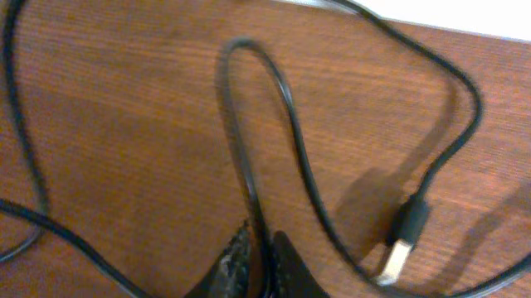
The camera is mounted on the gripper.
Is the metal-tipped plug at <410, 219> rightward of where the gripper currently is? True or false? true
distance camera the metal-tipped plug at <410, 219>
No need to be exact. Reply in plain English. The distance between the lens and the metal-tipped plug at <410, 219> is 4 in.
